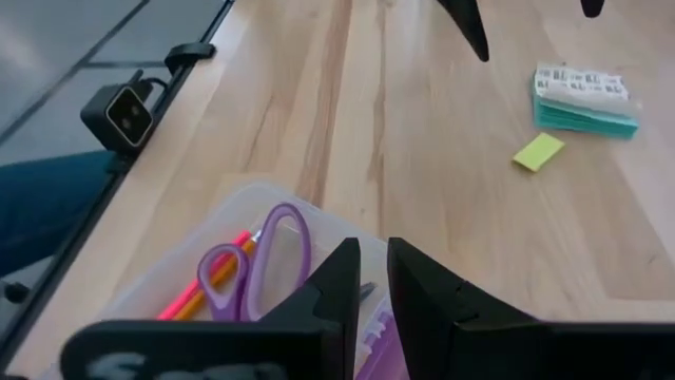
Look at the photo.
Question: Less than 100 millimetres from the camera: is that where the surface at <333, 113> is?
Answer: No.

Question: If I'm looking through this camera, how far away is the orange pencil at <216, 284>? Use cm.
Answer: From where the picture was taken, the orange pencil at <216, 284> is about 23.5 centimetres away.

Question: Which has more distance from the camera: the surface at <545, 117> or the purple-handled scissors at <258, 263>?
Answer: Between the purple-handled scissors at <258, 263> and the surface at <545, 117>, the one lying at greater depth is the surface at <545, 117>.

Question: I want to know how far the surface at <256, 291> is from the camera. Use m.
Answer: In this image, the depth of the surface at <256, 291> is roughly 0.223 metres.

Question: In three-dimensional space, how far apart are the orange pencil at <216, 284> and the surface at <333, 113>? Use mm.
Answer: The vector from the orange pencil at <216, 284> to the surface at <333, 113> has a length of 191 millimetres.

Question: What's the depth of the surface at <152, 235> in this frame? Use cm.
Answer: Along the camera's viewing axis, the surface at <152, 235> is 26.5 centimetres out.

